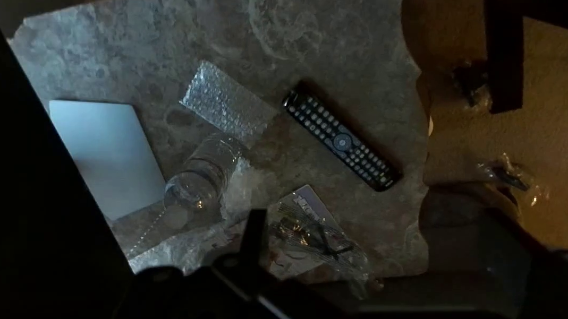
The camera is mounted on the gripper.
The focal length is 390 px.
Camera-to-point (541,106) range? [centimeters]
104.4
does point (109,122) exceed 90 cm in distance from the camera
no
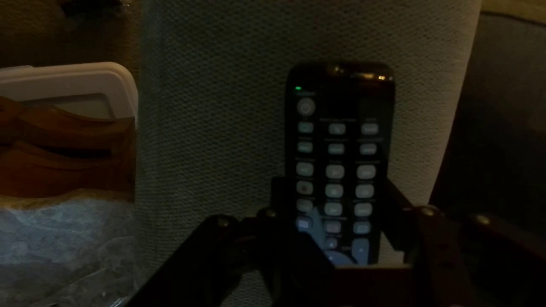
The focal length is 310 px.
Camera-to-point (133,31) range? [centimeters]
74.5
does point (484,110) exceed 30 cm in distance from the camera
yes
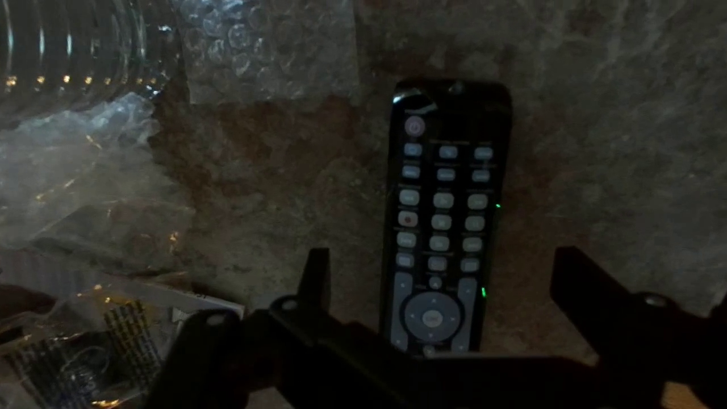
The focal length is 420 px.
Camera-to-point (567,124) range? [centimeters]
18.3
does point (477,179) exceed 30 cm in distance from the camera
no
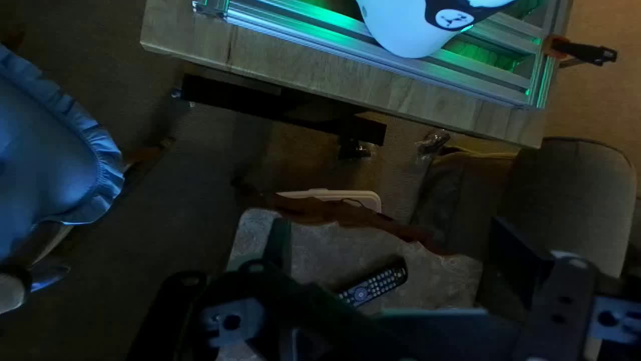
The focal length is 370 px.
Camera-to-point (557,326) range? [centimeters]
8.2
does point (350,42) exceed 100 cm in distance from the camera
no
